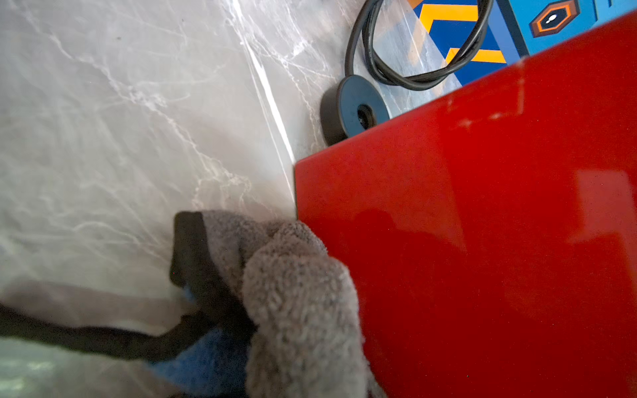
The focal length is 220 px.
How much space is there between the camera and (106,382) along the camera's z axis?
0.254ft

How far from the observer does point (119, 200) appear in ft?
0.285

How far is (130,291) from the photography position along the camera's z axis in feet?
0.279

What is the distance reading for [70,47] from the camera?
0.280 ft

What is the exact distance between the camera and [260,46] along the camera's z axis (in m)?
0.139

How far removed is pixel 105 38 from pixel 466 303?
0.165 metres

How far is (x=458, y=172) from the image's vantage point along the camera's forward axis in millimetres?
73

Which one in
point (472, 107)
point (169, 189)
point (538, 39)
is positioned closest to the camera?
point (472, 107)

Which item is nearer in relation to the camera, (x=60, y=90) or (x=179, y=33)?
(x=60, y=90)

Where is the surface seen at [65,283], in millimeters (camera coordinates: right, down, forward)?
(-84, 28, 75)

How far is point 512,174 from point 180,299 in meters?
0.126

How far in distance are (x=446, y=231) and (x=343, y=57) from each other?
0.548ft

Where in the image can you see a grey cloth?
(297, 293)

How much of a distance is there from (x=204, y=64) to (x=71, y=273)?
101 mm

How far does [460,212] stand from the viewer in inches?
2.85

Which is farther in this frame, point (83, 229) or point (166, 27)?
point (166, 27)

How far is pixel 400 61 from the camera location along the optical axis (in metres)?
0.254

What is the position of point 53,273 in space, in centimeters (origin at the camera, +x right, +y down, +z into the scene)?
(-8.6, 2.4, 7.4)
